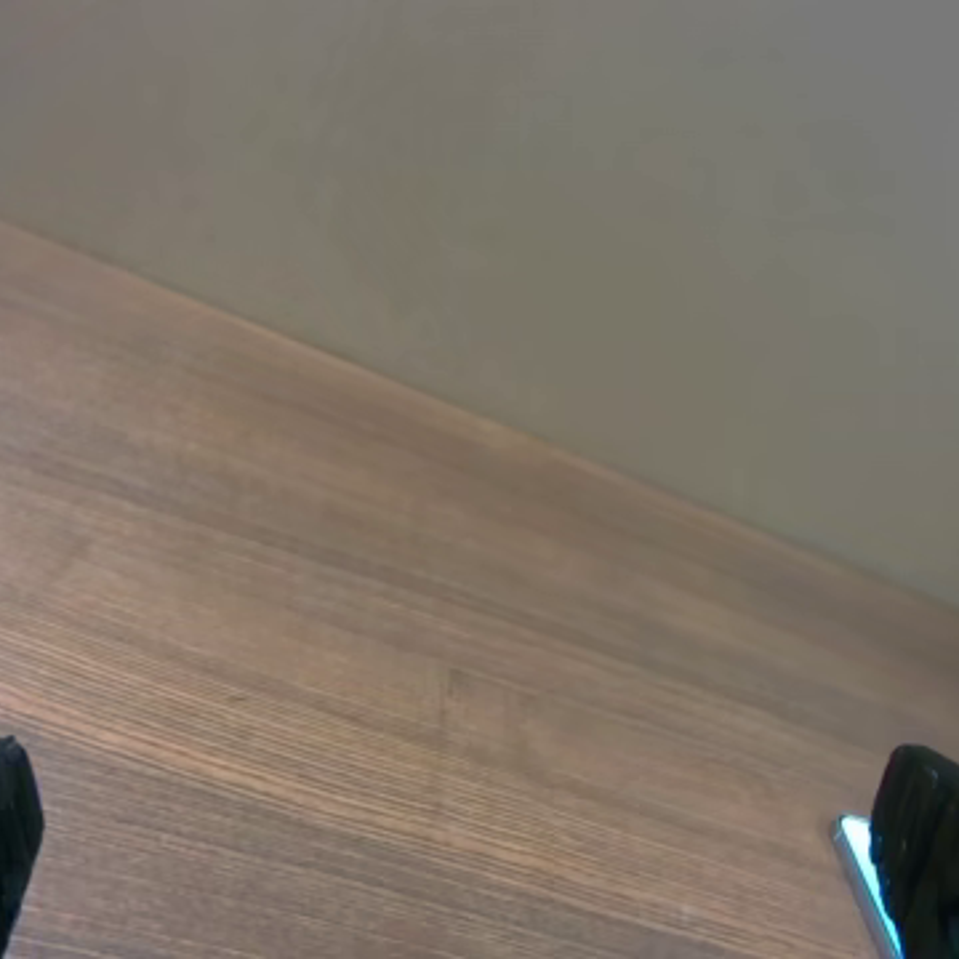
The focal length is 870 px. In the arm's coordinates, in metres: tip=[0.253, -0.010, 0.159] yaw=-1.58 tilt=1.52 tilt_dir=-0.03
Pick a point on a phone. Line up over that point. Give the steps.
Phone: pixel (845, 848)
Going straight down, the gripper lands: below the picture
Offset right in the picture ≈ 0.265 m
Offset up in the picture ≈ 0.197 m
Picture right, in the arm's axes = (cos(yaw), sin(yaw)) = (cos(-1.58), sin(-1.58)) = (-0.009, -1.000)
Picture up, in the arm's axes = (-sin(yaw), cos(yaw)) = (1.000, -0.009)
Move = offset right × picture right + offset up × picture up = 0.265 × (-0.009, -1.000) + 0.197 × (1.000, -0.009) = (0.195, -0.267) m
Goal = tip + move = (0.253, -0.010) + (0.195, -0.267) = (0.448, -0.277) m
Distance to move = √(0.195² + (-0.267)²) = 0.331 m
Lined up already (within 0.02 m)? 0.331 ≥ 0.02, so no
